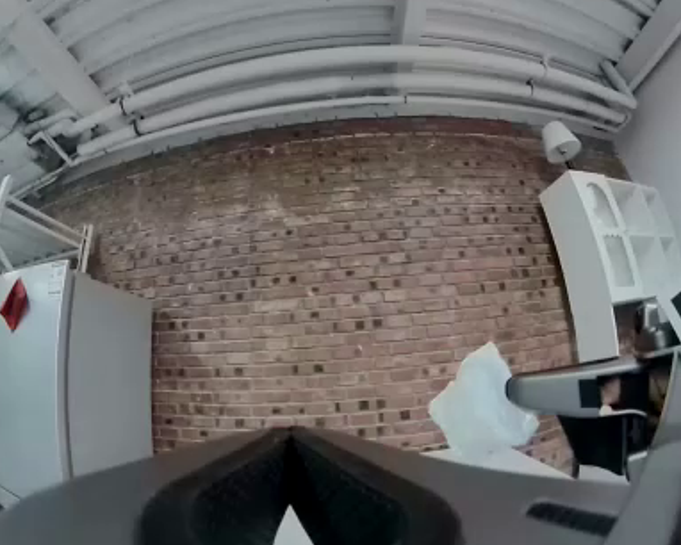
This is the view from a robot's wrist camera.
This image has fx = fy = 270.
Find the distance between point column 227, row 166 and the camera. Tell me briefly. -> Point column 227, row 166 sits 54.8 inches from the camera.
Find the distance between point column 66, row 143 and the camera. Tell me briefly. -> Point column 66, row 143 sits 42.0 inches from the camera.
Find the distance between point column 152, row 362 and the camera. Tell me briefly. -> Point column 152, row 362 sits 40.8 inches from the camera.
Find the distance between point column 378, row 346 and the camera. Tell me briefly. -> Point column 378, row 346 sits 45.4 inches from the camera.
